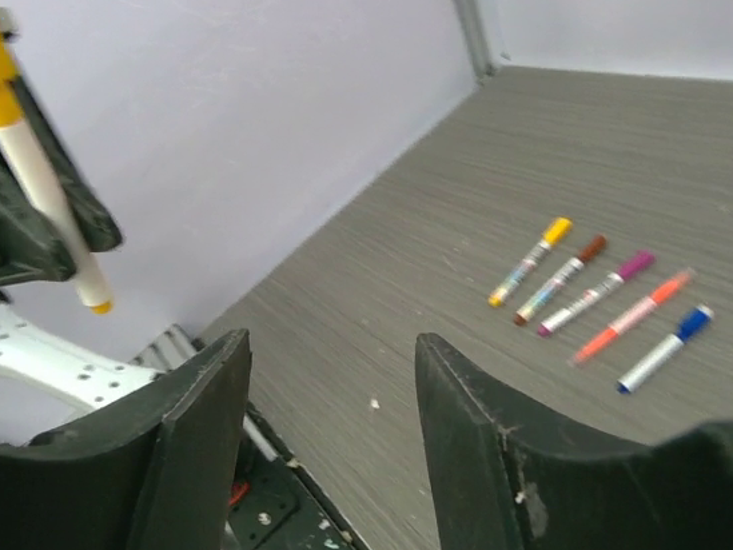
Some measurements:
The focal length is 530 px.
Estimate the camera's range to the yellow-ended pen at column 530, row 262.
Approx. 604 millimeters

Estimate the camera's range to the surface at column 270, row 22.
Approx. 730 millimeters

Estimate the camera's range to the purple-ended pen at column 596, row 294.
Approx. 540 millimeters

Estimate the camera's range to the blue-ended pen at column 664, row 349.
Approx. 475 millimeters

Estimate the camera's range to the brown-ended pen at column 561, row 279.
Approx. 571 millimeters

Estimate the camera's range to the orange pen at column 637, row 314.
Approx. 509 millimeters

